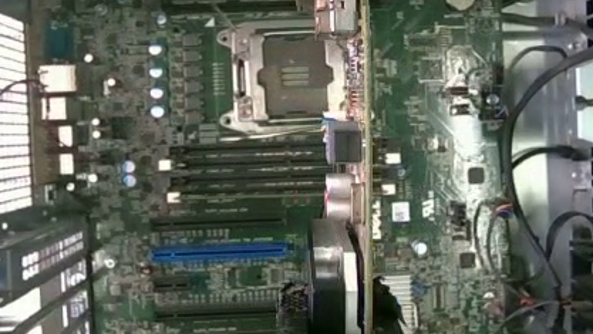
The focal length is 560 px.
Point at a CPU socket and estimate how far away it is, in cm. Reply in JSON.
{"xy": [286, 71], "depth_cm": 37.6}
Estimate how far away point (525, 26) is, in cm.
39.7
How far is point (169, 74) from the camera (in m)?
0.376
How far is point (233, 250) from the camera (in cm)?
37.8
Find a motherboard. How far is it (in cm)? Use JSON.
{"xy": [204, 111], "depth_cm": 37.7}
